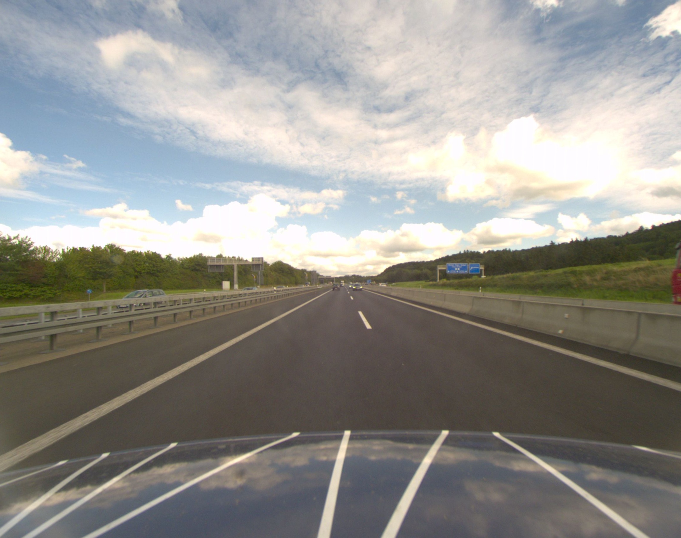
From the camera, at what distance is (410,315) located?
1338 cm

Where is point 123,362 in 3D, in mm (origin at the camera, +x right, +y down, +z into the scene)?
(-4969, 2150, 6651)

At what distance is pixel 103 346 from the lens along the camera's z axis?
8624 mm

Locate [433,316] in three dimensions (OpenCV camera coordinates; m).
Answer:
(4.27, 2.18, 13.05)

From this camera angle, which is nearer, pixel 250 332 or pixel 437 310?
pixel 250 332

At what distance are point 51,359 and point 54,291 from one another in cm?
6459

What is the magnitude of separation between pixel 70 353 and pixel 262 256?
67.9 m

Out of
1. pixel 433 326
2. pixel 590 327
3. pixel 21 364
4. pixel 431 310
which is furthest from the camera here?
pixel 431 310

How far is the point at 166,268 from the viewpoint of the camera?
256 ft

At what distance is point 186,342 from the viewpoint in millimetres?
8819

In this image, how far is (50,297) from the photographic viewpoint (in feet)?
173

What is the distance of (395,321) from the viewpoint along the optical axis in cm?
1182

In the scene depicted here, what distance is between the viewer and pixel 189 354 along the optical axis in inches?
283

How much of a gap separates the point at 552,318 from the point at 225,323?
12.1 metres

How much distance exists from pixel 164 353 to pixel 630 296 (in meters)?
32.9

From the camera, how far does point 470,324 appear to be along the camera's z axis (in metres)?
10.3

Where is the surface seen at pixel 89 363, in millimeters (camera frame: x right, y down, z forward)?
(-5748, 2174, 6680)

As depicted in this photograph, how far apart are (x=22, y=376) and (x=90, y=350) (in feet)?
7.86

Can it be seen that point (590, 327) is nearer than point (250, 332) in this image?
Yes

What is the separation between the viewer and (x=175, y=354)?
723 cm

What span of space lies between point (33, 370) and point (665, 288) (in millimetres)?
35758

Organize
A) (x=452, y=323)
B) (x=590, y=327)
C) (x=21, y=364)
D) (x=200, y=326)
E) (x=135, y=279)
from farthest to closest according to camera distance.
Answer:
(x=135, y=279)
(x=200, y=326)
(x=452, y=323)
(x=21, y=364)
(x=590, y=327)

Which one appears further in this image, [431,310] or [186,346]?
[431,310]
